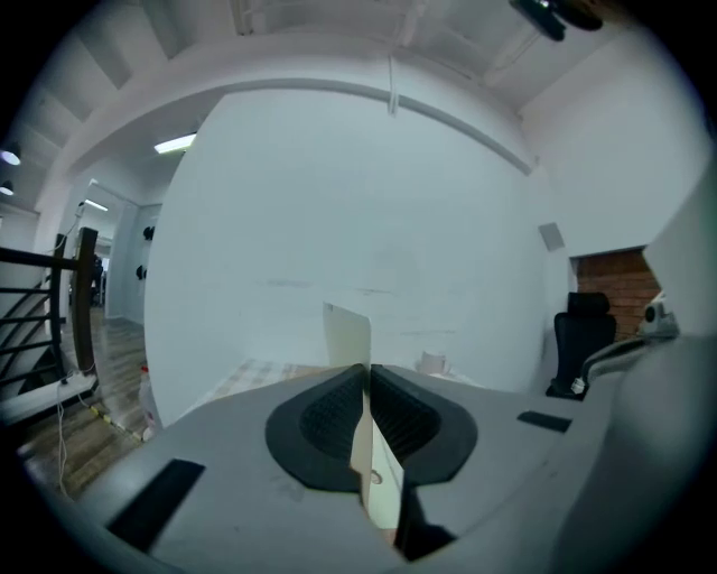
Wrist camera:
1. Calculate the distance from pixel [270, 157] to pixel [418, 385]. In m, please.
Looks like 0.852 meters.
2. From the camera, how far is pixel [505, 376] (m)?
0.744 meters.
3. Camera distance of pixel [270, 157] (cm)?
It's 55.1 centimeters away.
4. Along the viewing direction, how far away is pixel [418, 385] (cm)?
Its depth is about 7.8 centimeters.
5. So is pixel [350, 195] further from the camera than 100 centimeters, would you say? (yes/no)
No
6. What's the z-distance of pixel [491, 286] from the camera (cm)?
72.2 centimeters or so.
